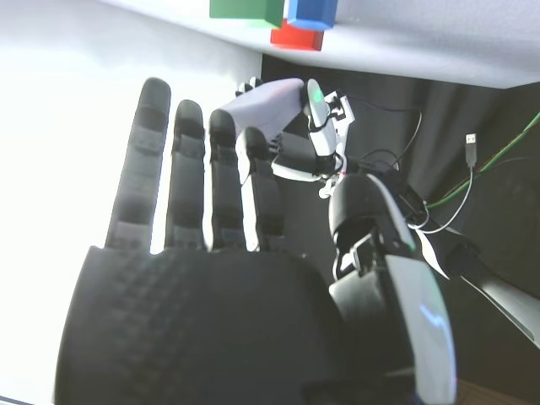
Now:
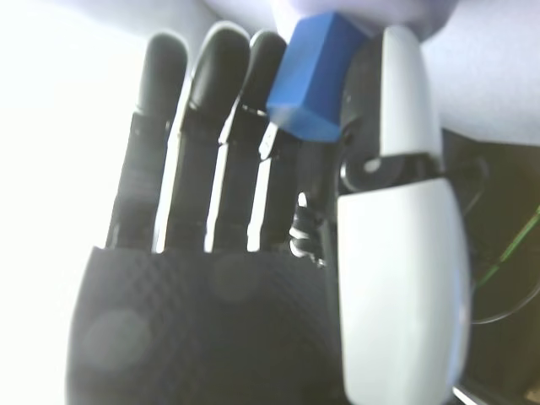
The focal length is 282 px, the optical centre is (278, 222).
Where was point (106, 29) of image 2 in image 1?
[179, 77]
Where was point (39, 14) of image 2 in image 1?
[146, 78]
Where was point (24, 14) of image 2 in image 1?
[139, 80]
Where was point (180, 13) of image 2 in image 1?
[220, 54]
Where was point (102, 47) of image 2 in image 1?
[179, 87]
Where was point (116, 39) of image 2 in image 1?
[185, 81]
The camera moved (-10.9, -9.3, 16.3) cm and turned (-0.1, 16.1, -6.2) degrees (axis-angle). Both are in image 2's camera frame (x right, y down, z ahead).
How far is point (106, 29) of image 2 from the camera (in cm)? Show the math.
In image 1: (179, 77)
Lens distortion: too large to triangulate
Depth by eye ≈ 32.0 cm
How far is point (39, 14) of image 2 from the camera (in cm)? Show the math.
In image 1: (146, 78)
Lens distortion: too large to triangulate
Depth by eye ≈ 26.9 cm
